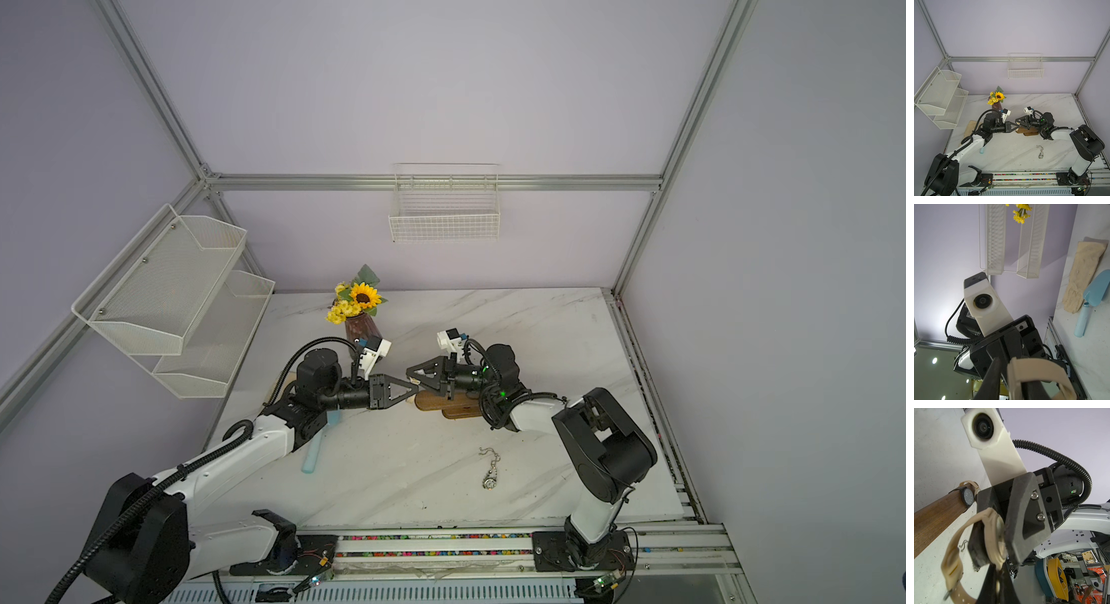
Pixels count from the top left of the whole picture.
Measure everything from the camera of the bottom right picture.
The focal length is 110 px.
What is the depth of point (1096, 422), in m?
0.503
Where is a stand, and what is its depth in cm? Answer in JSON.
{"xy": [917, 530], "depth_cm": 15.9}
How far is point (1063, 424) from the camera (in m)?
0.544
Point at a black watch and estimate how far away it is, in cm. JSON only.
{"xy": [967, 496], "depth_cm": 26.9}
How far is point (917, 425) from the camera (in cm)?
31.5
